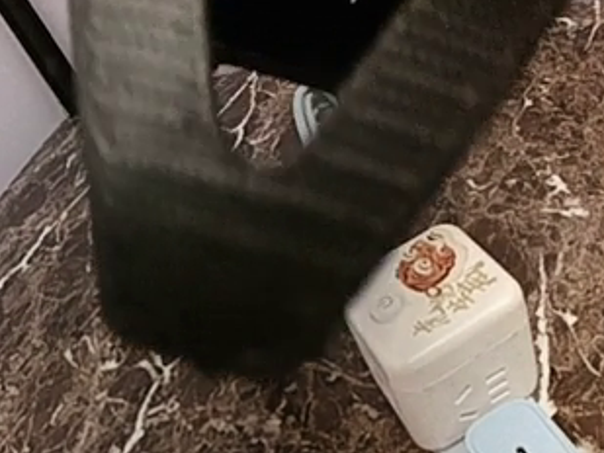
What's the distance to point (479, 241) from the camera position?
37.4 cm
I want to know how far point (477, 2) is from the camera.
4.6 cm
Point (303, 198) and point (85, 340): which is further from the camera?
point (85, 340)
